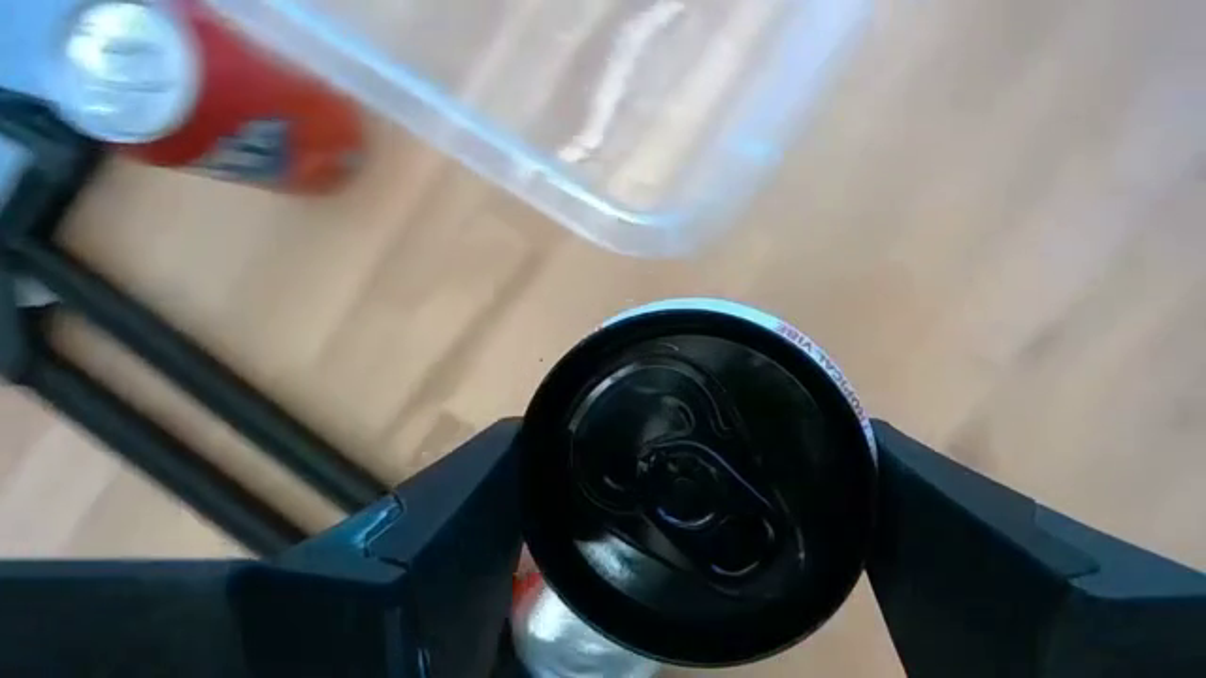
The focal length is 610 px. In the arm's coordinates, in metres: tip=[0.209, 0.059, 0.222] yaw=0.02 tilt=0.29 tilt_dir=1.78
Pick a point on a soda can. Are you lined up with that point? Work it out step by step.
Soda can: pixel (696, 507)
Where the gripper would land: (664, 451)
Offset right in the picture ≈ 0.005 m
Offset up in the picture ≈ -0.006 m
Picture right, in the arm's axes = (cos(yaw), sin(yaw)) = (cos(0.02), sin(0.02)) = (1.000, 0.020)
Picture up, in the arm's axes = (-sin(yaw), cos(yaw)) = (-0.020, 1.000)
Move = offset right · picture right + offset up · picture up = 0.005 · (1.000, 0.020) + (-0.006) · (-0.020, 1.000) = (0.005, -0.006) m
Goal = tip + move = (0.209, 0.059) + (0.005, -0.006) = (0.214, 0.053) m
Length of the move = √(0.005² + (-0.006)²) = 0.008 m
Lined up (within 0.02 m)? 0.008 < 0.02, so yes
